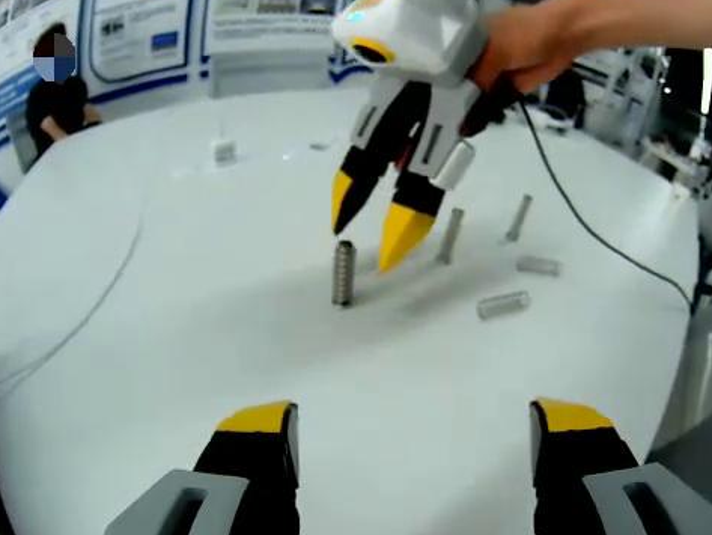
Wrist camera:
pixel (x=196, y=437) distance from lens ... 16.0 cm
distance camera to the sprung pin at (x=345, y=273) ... 23.3 cm
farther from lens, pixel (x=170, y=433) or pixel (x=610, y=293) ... Pixel (x=610, y=293)
